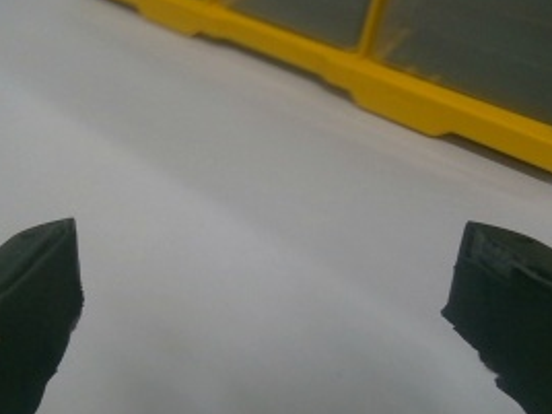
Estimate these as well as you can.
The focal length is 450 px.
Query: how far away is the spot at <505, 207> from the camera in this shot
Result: 24.5 cm, roughly.
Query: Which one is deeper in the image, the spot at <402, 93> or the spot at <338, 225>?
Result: The spot at <402, 93> is the farther one.
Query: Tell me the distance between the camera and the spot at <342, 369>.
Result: Estimated at 16.8 cm.
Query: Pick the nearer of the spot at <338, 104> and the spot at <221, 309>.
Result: It looks like the spot at <221, 309> is nearer.
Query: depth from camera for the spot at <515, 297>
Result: 8.2 cm.
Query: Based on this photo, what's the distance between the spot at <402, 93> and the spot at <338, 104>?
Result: 4.2 cm or so.
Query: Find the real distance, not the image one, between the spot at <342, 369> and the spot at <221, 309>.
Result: Straight line: 5.1 cm.
